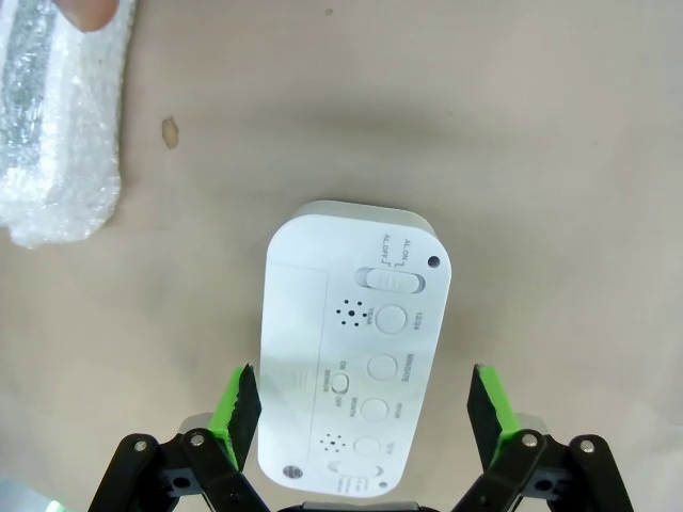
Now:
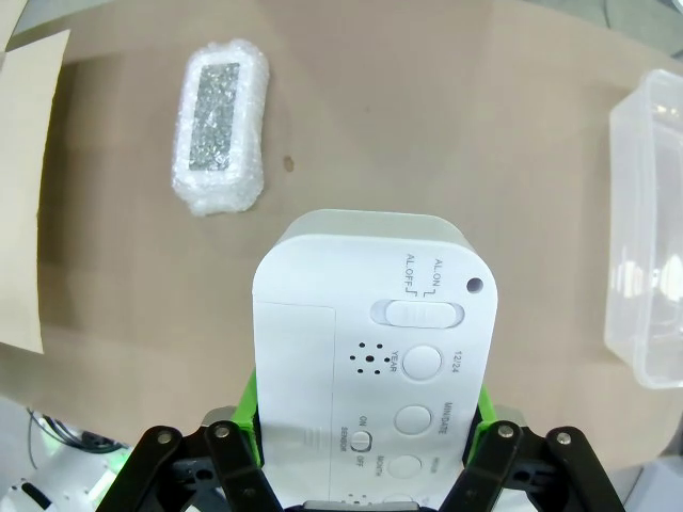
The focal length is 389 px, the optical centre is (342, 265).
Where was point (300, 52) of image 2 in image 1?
out of view
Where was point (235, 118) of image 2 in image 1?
[47, 65]
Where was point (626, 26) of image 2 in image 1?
out of view
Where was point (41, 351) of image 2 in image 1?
out of view
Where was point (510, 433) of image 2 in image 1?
on the gripper
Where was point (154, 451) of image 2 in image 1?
on the gripper
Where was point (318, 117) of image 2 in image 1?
[224, 34]
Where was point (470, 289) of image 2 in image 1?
moved
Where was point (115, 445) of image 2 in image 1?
hidden
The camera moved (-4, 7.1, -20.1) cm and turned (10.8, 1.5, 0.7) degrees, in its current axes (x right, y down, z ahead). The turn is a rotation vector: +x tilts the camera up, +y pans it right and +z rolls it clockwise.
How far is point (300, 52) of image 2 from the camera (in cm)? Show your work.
Same point in image 1: out of view, so can't triangulate
Depth ≈ 37.7 cm
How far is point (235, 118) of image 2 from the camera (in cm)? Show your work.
Same point in image 1: (47, 65)
Lens distortion: too large to triangulate
Depth ≈ 33.5 cm
